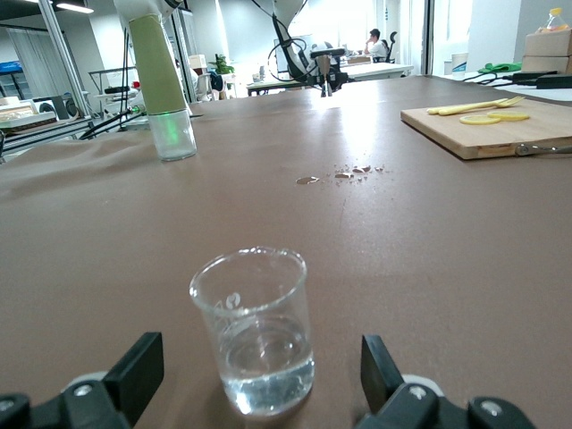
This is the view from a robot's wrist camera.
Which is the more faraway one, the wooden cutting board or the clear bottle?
The clear bottle.
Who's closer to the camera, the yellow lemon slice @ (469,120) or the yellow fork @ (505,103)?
The yellow lemon slice.
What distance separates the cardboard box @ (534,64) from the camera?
About 113.2 cm.
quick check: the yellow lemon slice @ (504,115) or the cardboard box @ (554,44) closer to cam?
The yellow lemon slice.
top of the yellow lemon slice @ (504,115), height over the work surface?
About 2.4 cm.
